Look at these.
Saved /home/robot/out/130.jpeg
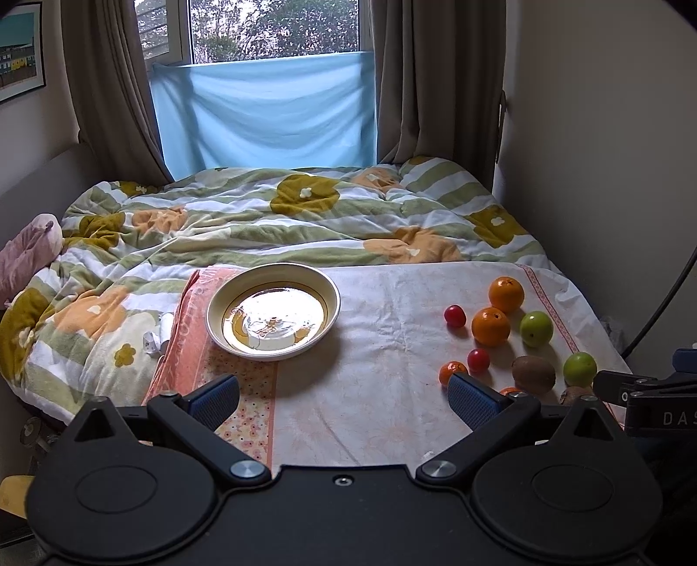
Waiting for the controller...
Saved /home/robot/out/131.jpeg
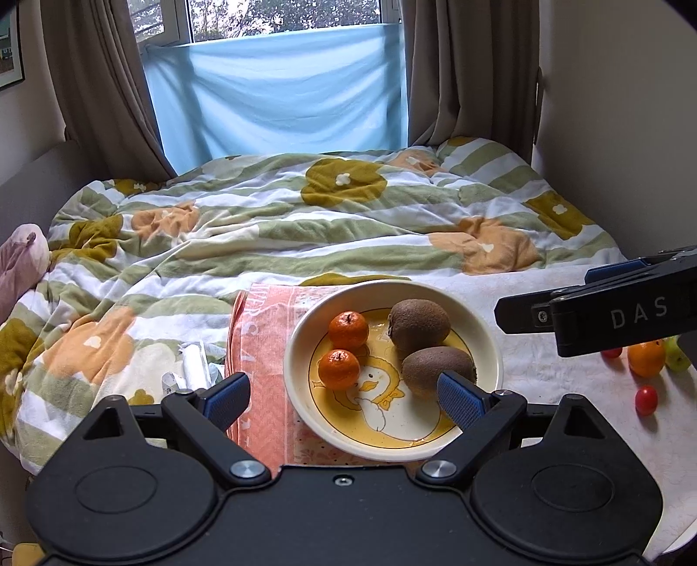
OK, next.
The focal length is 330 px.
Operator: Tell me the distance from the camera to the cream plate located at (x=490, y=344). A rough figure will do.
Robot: I'd say 284 mm.
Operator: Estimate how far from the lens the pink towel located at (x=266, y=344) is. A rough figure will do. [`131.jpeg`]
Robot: The pink towel located at (x=266, y=344) sits about 344 mm away.
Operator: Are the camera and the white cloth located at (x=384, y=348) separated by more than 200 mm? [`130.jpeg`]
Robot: yes
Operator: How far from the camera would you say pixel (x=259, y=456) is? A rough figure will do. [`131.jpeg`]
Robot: It's about 253 mm away.
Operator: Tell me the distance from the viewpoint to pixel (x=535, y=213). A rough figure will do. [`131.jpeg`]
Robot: The camera is 841 mm from pixel (x=535, y=213).
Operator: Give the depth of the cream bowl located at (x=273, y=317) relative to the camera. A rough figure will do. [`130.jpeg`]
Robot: I'd say 481 mm.
